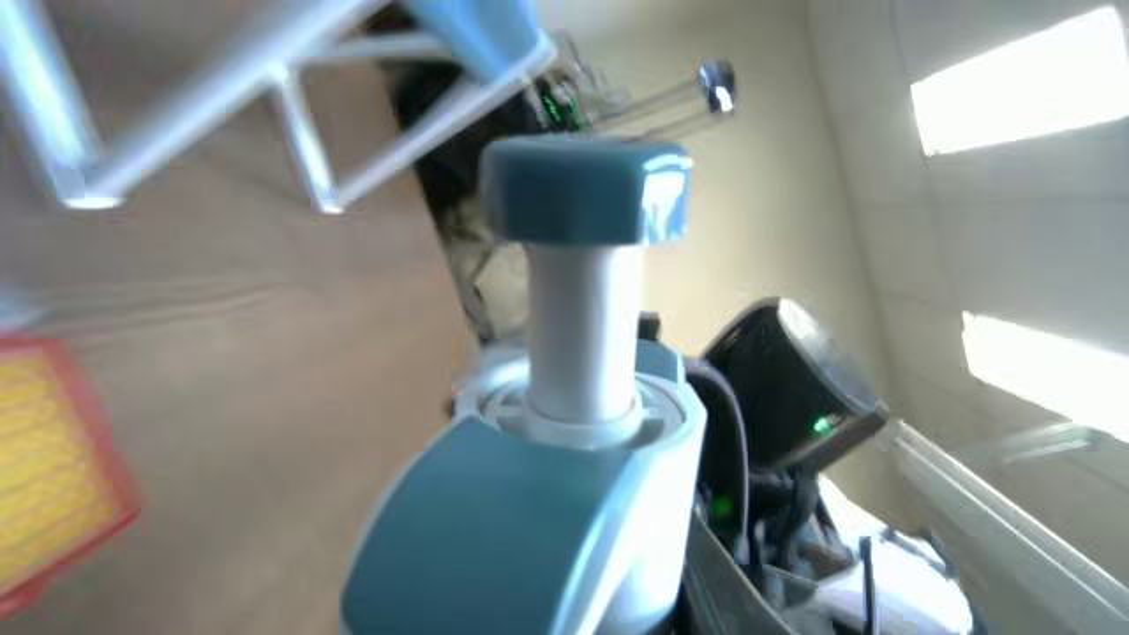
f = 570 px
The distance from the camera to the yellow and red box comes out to 275 millimetres.
